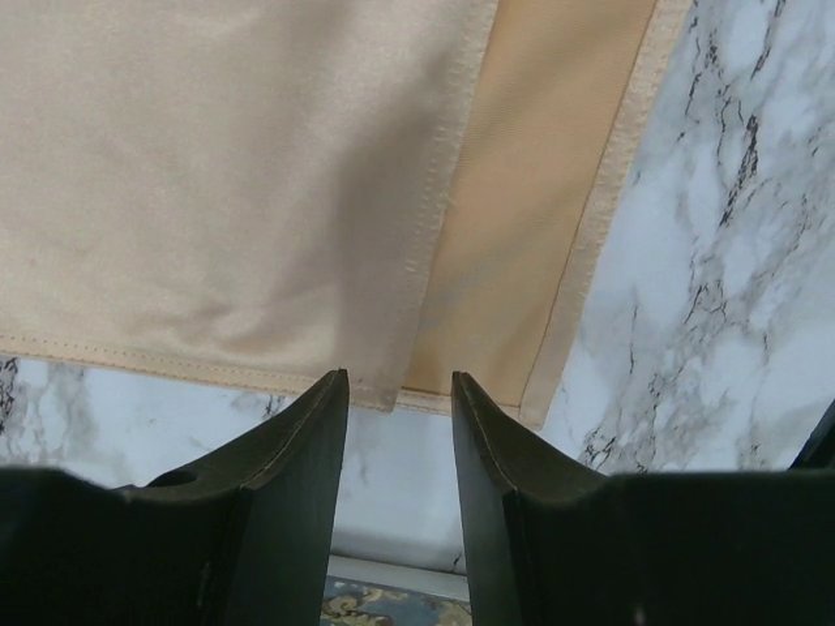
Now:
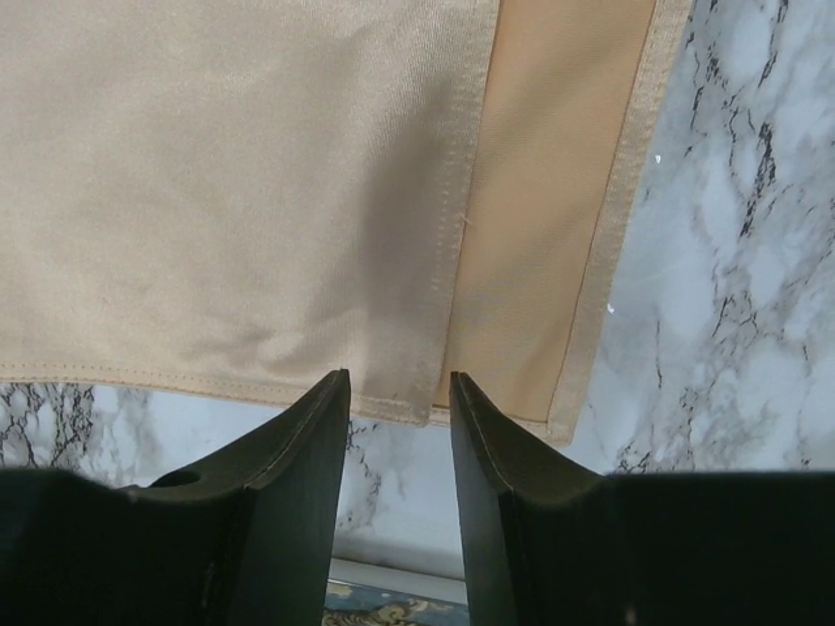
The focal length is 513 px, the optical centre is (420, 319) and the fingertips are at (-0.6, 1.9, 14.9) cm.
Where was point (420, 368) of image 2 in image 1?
[389, 351]
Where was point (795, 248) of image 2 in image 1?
[767, 240]
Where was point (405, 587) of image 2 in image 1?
[359, 576]
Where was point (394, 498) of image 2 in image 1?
[356, 484]
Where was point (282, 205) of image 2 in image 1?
[253, 169]
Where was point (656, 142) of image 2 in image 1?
[651, 126]
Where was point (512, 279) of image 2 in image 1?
[493, 262]
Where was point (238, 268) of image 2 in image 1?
[196, 235]
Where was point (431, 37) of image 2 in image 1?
[432, 3]
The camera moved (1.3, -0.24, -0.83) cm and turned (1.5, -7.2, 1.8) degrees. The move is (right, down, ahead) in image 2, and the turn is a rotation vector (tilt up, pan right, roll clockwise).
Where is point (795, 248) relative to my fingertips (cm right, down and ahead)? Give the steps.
Same point in image 1: (767, 240)
Lens distortion: small
With the camera's turn undone = (767, 240) rotated by (-1.5, 7.2, -1.8) degrees = (866, 233)
Disparity in x = 866 − 795 = 71 px
Pixels from centre = 866 − 420 = 446 px
Depth = (focal length × move right − pixels from centre × move ahead) ÷ disparity = (513 × 1.3 − 446 × (-0.83)) ÷ 71 = (666.9 − (-370.18)) ÷ 71 = 1037.08 ÷ 71 = 14.6 cm
Right of the camera = (x − centre x) × depth ÷ focal length = (795 − 420) × 14.6 ÷ 513 = 10.7 cm
Down from the camera = (y − centre y) × depth ÷ focal length = (248 − 319) × 14.6 ÷ 513 = -2.0 cm
From the fingertips = (right, down, depth) − fingertips = (10.7, -2.0, 14.6) − (-0.6, 1.9, 14.9) = (11.3, -3.9, -0.3) cm
If I closed now, would that point be between the fingertips? no
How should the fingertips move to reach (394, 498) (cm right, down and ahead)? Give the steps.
Same point in image 1: (356, 484)
Lens distortion: small
With the camera's turn undone = (356, 484) rotated by (-1.5, 7.2, -1.8) degrees = (426, 499)
Disparity in x = 426 − 394 = 32 px
Pixels from centre = 426 − 420 = 6 px
Depth = (focal length × move right − pixels from centre × move ahead) ÷ disparity = (513 × 1.3 − 6 × (-0.83)) ÷ 32 = (666.9 − (-4.98)) ÷ 32 = 671.88 ÷ 32 = 21.0 cm
Right of the camera = (x − centre x) × depth ÷ focal length = (394 − 420) × 21.0 ÷ 513 = -1.1 cm
Down from the camera = (y − centre y) × depth ÷ focal length = (498 − 319) × 21.0 ÷ 513 = 7.3 cm
From the fingertips = (right, down, depth) − fingertips = (-1.1, 7.3, 21.0) − (-0.6, 1.9, 14.9) = (-0.5, 5.4, 6.1) cm
If I closed now, would that point be between the fingertips? no
